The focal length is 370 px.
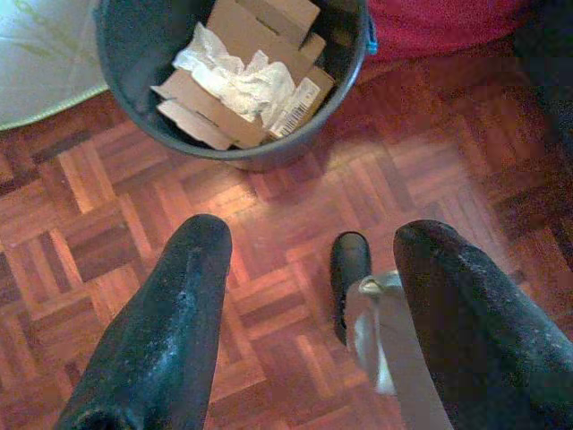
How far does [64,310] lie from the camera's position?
2.230 feet

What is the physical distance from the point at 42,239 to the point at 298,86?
0.564 metres

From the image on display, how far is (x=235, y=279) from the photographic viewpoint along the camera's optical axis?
0.659 m

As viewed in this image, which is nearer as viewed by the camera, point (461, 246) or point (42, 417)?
point (461, 246)

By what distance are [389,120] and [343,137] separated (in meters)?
0.088

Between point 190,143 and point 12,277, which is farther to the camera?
point 12,277

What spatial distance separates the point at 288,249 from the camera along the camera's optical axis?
0.653 meters

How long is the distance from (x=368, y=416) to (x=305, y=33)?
62.8 centimetres

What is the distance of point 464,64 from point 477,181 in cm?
21.3

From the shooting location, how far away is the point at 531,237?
0.626 metres

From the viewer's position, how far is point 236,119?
518 millimetres

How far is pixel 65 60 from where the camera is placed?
0.560 m

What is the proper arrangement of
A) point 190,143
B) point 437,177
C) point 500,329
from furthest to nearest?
point 437,177
point 190,143
point 500,329

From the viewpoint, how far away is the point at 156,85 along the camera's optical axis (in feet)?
1.599

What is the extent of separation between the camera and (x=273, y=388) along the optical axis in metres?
0.647

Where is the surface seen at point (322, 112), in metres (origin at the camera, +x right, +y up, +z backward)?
(0.037, 0.109, -0.377)

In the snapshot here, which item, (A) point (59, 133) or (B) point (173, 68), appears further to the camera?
(A) point (59, 133)

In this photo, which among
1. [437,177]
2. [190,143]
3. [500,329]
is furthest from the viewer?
[437,177]

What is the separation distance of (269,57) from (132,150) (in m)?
0.333

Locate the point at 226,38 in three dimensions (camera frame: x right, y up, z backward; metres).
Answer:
(-0.087, 0.258, -0.518)

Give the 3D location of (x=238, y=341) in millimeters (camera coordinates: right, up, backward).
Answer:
(-88, -225, -654)

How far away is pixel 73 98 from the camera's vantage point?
25.91 inches

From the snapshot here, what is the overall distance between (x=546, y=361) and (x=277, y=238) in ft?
1.981
